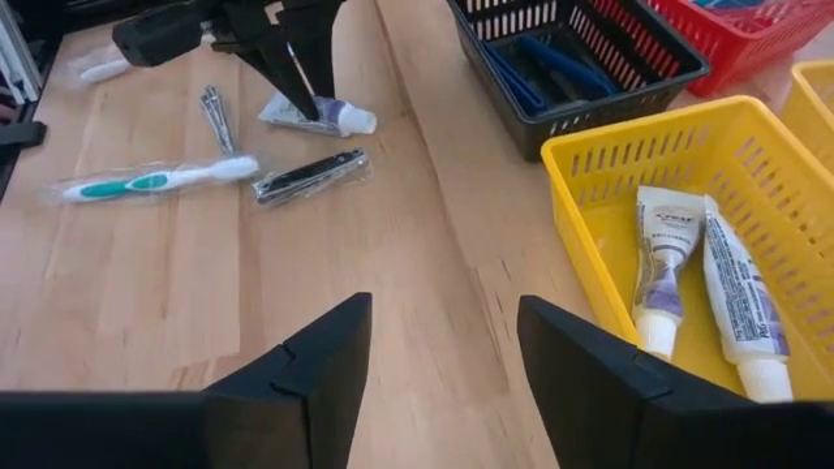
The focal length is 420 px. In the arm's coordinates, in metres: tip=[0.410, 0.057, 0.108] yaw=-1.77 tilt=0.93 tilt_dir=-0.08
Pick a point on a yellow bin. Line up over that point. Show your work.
Yellow bin: pixel (583, 186)
Spot straight below the gripper: (472, 402)
Gap right in the picture ≈ 0.070 m
Gap up in the picture ≈ 0.107 m
Picture right, in the arm's axes = (cos(yaw), sin(yaw)) = (cos(-1.77), sin(-1.77)) = (-0.198, -0.980)
Picture up, in the arm's axes = (-sin(yaw), cos(yaw)) = (0.980, -0.198)
Move = gap right · picture right + gap up · picture up = 0.070 · (-0.198, -0.980) + 0.107 · (0.980, -0.198) = (0.091, -0.090) m
Goal = tip + move = (0.410, 0.057) + (0.091, -0.090) = (0.501, -0.033) m
Length of the move = √(0.091² + (-0.090)²) = 0.128 m
Lined up already (within 0.02 m)? 0.128 ≥ 0.02, so no
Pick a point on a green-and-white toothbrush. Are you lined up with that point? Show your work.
Green-and-white toothbrush: pixel (160, 179)
Spot straight below the gripper: (472, 402)
Gap right in the picture ≈ -0.212 m
Gap up in the picture ≈ 0.154 m
Picture right, in the arm's axes = (cos(yaw), sin(yaw)) = (cos(-1.77), sin(-1.77)) = (-0.198, -0.980)
Picture up, in the arm's axes = (-sin(yaw), cos(yaw)) = (0.980, -0.198)
Move = gap right · picture right + gap up · picture up = -0.212 · (-0.198, -0.980) + 0.154 · (0.980, -0.198) = (0.193, 0.177) m
Goal = tip + move = (0.410, 0.057) + (0.193, 0.177) = (0.603, 0.234) m
Length of the move = √(0.193² + 0.177²) = 0.262 m
Lined up (within 0.02 m)? 0.262 ≥ 0.02, so no
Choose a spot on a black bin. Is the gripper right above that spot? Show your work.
Black bin: pixel (613, 80)
Spot straight below the gripper: (472, 402)
Gap right in the picture ≈ 0.116 m
Gap up in the picture ≈ 0.214 m
Picture right, in the arm's axes = (cos(yaw), sin(yaw)) = (cos(-1.77), sin(-1.77)) = (-0.198, -0.980)
Picture up, in the arm's axes = (-sin(yaw), cos(yaw)) = (0.980, -0.198)
Move = gap right · picture right + gap up · picture up = 0.116 · (-0.198, -0.980) + 0.214 · (0.980, -0.198) = (0.187, -0.156) m
Goal = tip + move = (0.410, 0.057) + (0.187, -0.156) = (0.597, -0.099) m
Length of the move = √(0.187² + (-0.156)²) = 0.244 m
Lined up (within 0.02 m)? 0.244 ≥ 0.02, so no
